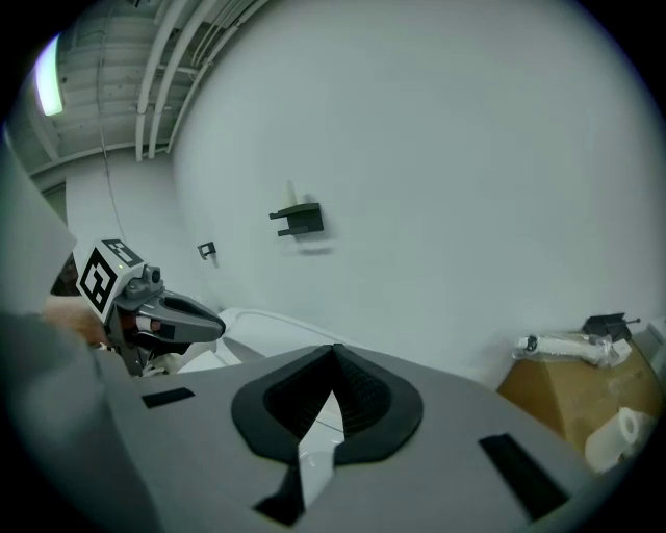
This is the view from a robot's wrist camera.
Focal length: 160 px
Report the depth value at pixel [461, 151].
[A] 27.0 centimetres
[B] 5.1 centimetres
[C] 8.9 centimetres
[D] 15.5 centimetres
[A] 27.0 centimetres
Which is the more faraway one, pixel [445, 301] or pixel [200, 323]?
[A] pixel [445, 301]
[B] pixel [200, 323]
[A] pixel [445, 301]
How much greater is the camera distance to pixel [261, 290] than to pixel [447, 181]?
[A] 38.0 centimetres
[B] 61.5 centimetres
[B] 61.5 centimetres
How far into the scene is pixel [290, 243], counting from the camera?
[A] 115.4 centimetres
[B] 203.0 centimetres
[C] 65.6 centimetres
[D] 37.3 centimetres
[C] 65.6 centimetres
